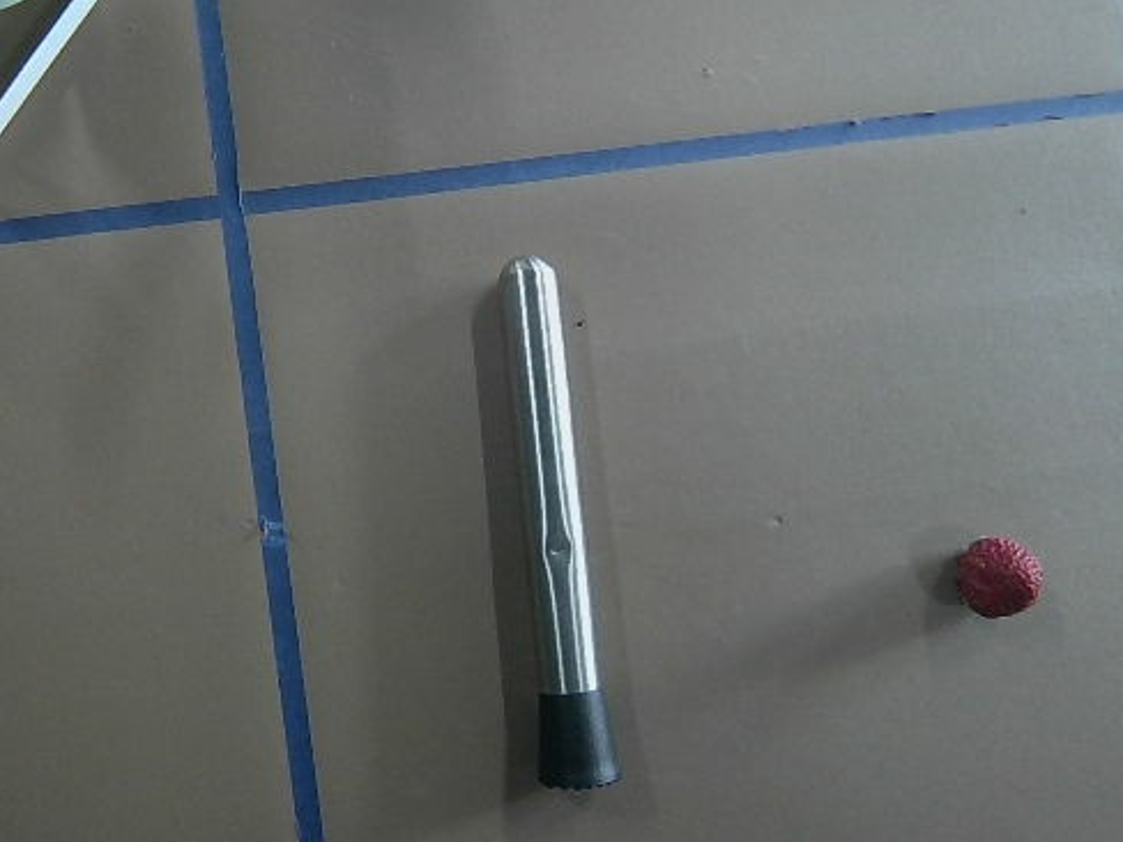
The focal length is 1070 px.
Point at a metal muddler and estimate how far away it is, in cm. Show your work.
Position in the image: (576, 748)
Edge pixels: (537, 259), (580, 787)
Apparent size = √((580 - 537)² + (787 - 259)²) = 530 px
Actual size ≈ 20.5 cm
Distance = focal length · actual size / apparent size = 1070 · 20.5 / 530 = 41.4 cm
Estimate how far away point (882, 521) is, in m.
0.446
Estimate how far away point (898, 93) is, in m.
0.461
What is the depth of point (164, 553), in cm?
42.7
